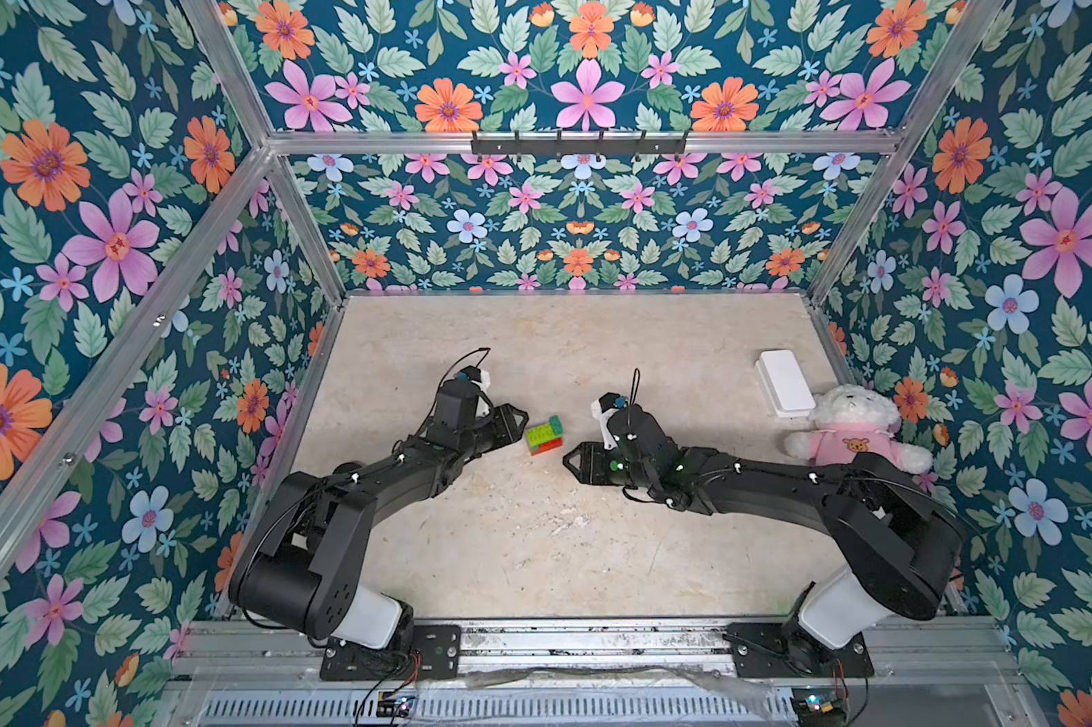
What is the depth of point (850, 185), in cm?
104.1
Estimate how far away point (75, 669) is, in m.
0.594
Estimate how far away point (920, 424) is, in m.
0.940
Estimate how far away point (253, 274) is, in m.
0.956
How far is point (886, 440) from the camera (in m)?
0.879
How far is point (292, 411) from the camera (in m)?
1.076
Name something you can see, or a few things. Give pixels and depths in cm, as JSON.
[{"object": "black hook rail", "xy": [518, 146], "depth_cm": 94.4}, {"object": "white plastic box", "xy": [781, 374], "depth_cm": 101.7}]
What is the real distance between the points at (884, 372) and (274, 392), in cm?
124.6
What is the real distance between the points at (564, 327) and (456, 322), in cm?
24.9
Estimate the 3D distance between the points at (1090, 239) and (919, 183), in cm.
33.4
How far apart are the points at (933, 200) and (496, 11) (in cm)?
82.1
